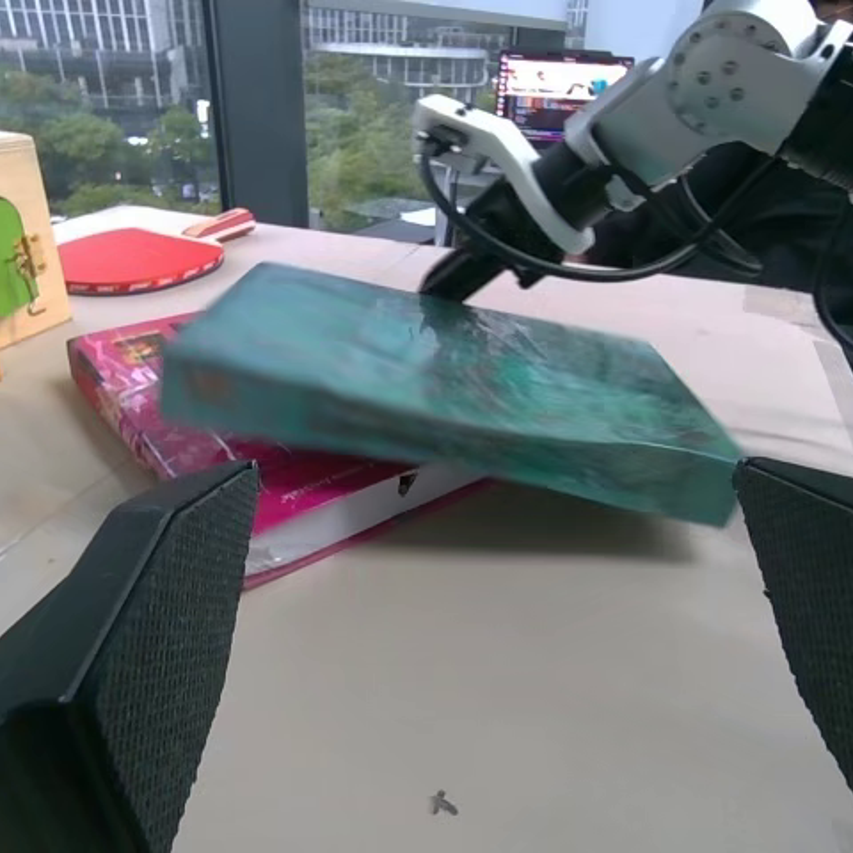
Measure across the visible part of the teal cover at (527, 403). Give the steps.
Physical span: about 23.8 cm
Opposite edges: (180, 334), (734, 444)
Span in pixels = sqrt((734 - 180)^2 + (444 - 334)^2) = 565 px
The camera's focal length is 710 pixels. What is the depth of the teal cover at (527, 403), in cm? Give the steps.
Depth = focal length * physical span / span in pixels = 710 * 23.8 / 565 = 29.9 cm
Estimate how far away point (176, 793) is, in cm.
7.1
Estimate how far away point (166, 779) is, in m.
0.069
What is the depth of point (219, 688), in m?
0.085
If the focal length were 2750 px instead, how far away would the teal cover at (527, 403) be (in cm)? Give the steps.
Depth = focal length * physical span / span in pixels = 2750 * 23.8 / 565 = 115.8 cm
